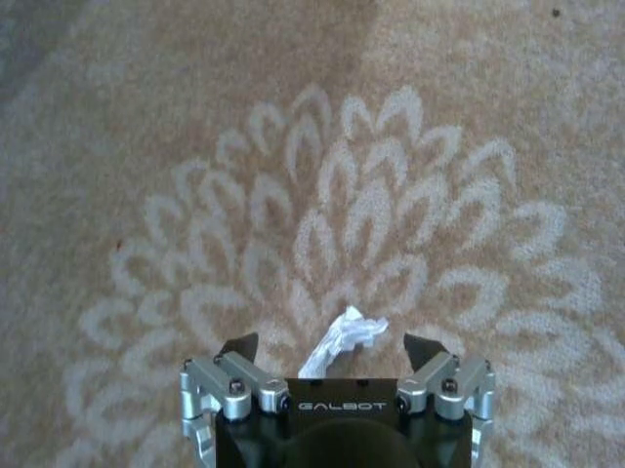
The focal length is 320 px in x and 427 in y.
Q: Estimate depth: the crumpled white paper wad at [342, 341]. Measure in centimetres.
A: 24 centimetres
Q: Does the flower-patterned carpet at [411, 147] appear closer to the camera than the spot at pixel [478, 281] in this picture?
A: no
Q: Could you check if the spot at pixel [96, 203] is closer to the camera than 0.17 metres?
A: no
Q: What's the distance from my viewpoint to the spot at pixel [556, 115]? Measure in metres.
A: 0.29 metres
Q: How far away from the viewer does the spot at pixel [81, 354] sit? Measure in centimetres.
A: 27 centimetres
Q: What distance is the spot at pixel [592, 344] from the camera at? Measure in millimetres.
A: 222 millimetres
